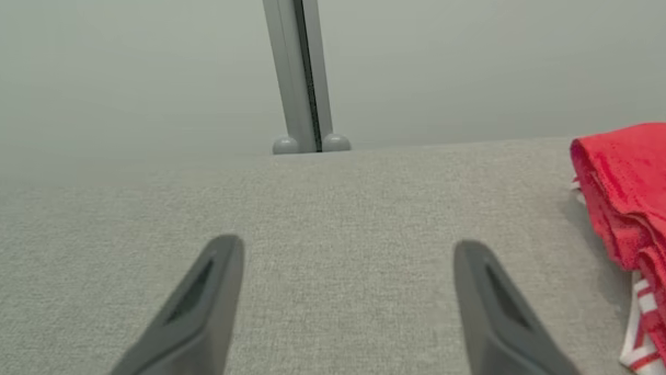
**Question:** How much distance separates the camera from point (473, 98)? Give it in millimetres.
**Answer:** Approximately 708 millimetres

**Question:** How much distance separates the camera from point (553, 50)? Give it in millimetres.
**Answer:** Approximately 664 millimetres

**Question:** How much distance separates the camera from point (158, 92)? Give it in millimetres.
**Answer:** Approximately 752 millimetres

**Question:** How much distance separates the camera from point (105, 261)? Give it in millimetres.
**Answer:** Approximately 342 millimetres

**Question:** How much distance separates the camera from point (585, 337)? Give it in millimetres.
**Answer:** Approximately 244 millimetres

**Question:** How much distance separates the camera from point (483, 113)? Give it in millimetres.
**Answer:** Approximately 717 millimetres

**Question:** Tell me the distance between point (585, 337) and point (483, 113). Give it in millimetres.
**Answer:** Approximately 510 millimetres

